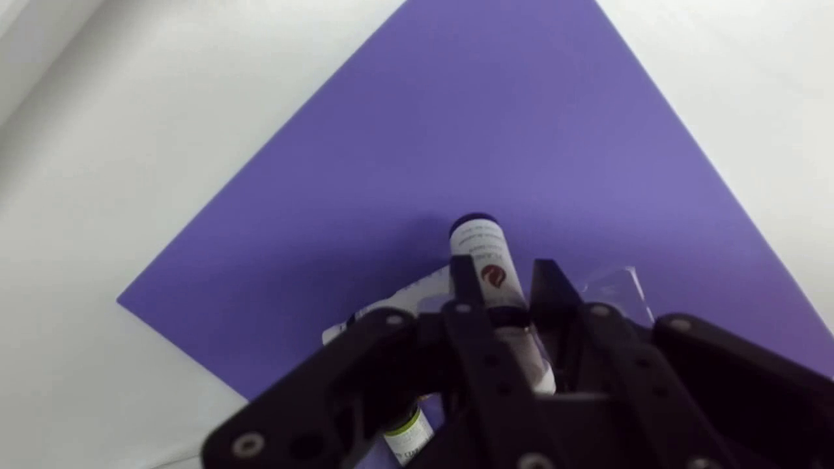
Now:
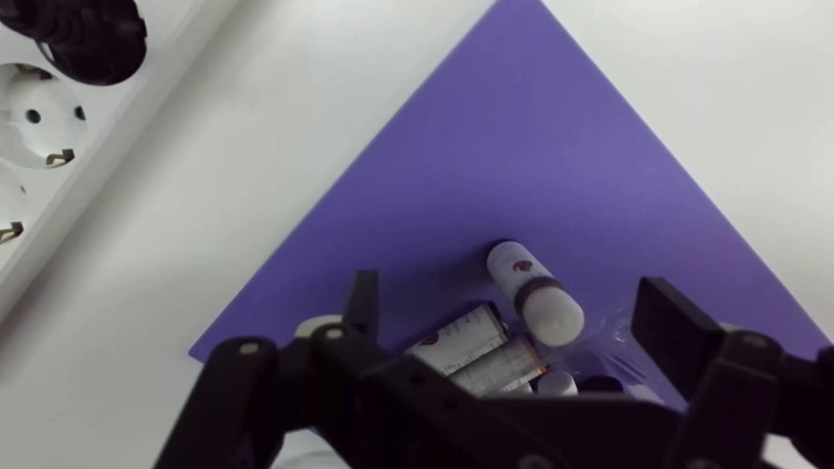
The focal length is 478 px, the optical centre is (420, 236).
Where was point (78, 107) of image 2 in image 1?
out of view
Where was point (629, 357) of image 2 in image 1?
hidden
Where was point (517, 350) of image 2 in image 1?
hidden
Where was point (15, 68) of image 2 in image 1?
out of view
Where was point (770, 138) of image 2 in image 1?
[787, 104]
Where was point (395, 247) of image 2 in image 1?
[358, 193]
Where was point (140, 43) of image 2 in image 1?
out of view
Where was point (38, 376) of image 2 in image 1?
out of view
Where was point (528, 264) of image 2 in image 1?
moved
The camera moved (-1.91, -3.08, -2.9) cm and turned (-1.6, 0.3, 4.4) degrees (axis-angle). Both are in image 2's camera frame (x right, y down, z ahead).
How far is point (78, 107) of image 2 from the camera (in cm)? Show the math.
Same point in image 1: out of view, so can't triangulate
Estimated depth ≈ 18.9 cm
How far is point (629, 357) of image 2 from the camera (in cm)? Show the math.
Same point in image 1: hidden, so can't triangulate
Estimated depth ≈ 29.9 cm
